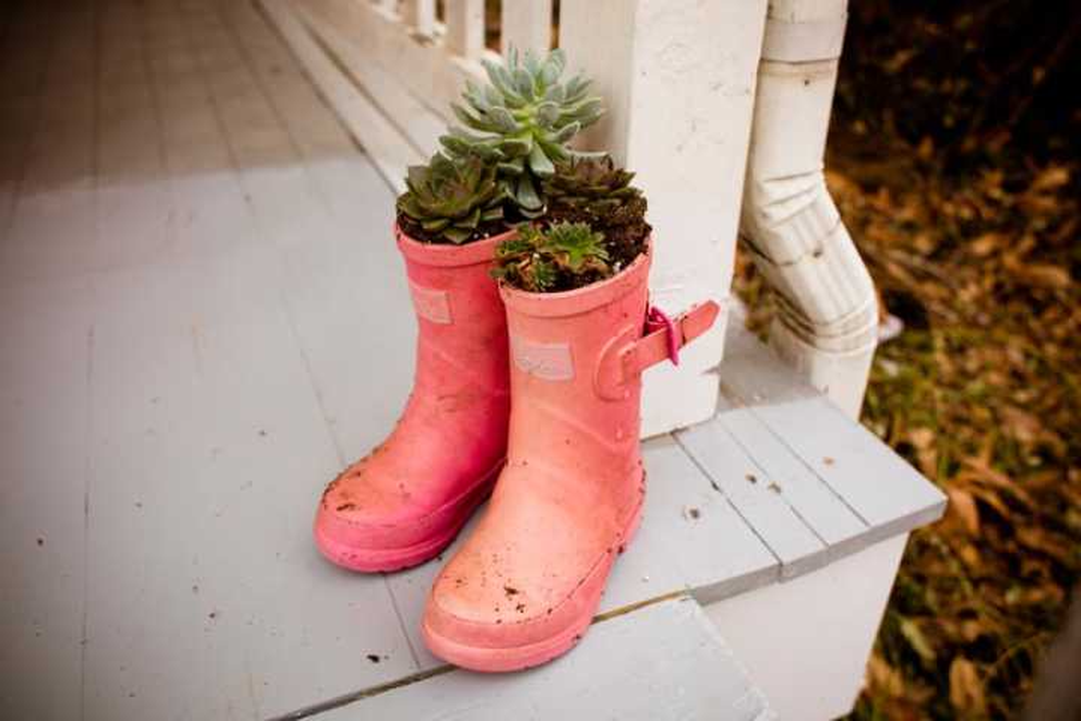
Relative to the camera, the boot shaft near (578,374) sits at a depth of 713 mm.
A gripper closing on the green rosette succulent near (523,122) needs an opening of about 88 mm.
From the look of it, the green rosette succulent near (523,122) is 740 mm from the camera.
Measured along its longest side, the boot toe near (508,619) is about 101 mm.
